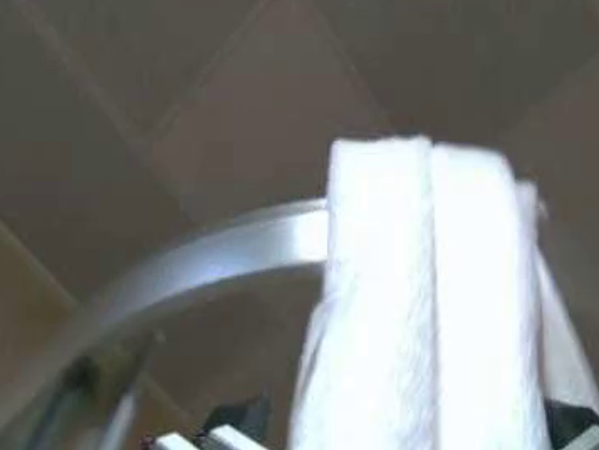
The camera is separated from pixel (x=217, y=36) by 75.4 centimeters.
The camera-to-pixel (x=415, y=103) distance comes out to 74.0 centimeters.
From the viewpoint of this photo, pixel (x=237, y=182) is 84.0 centimeters away.
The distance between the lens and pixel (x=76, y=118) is 84.5 centimeters.
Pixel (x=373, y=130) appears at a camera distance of 76.5 centimeters.
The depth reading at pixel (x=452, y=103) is 73.0 centimeters.
